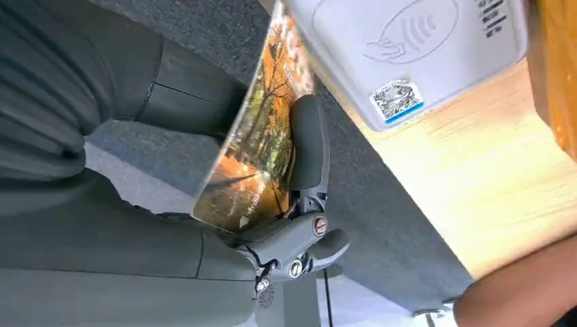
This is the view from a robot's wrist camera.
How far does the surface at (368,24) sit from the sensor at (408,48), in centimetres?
2.3 cm
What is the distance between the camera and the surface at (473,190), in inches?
10.7 in
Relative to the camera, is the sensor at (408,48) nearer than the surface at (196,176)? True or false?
true
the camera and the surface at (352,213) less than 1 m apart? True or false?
false
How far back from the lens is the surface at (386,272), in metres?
2.456 m
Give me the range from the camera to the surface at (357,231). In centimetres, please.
189.2 cm
